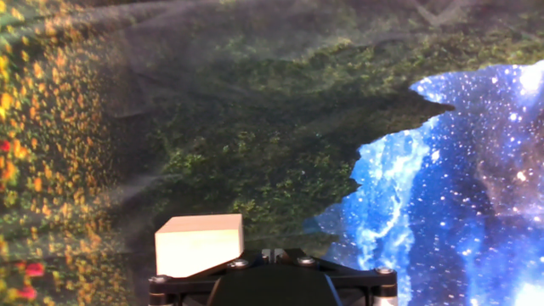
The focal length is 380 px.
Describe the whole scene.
A black gripper reaches in from the bottom edge, with a pale block just to its left. The surface beneath is printed with orange and red flowers on the left, dark greenery in the middle, and a bright blue starry sky on the right.
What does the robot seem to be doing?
It seems to be reaching for or handling a pale wooden-looking block.
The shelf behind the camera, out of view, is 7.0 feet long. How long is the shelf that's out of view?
7.0 feet
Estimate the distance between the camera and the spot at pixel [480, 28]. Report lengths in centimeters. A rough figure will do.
34 cm from the camera.
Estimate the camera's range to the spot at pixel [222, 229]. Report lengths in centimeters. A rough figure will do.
28 cm or so.
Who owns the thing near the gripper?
The photo can't show that.
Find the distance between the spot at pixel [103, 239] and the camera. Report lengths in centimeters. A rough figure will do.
That's 33 cm.
